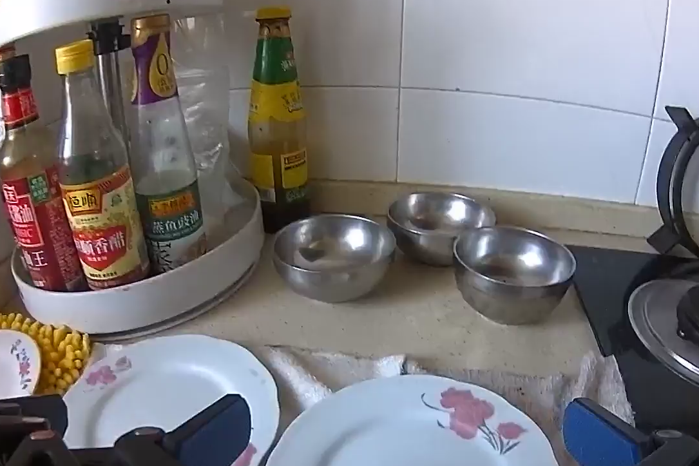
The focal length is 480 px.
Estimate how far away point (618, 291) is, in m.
0.471
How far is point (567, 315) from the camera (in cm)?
44.0
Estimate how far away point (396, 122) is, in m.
0.557
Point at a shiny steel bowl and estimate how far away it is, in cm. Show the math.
Position in the image: (512, 262)
Endpoints: (455, 275), (573, 275)
Size in the image = 573 − 455 = 118 px
True size ≈ 10.4 cm
Distance = focal length × true size / size in the image = 480 × 10.4 / 118 = 42.3 cm
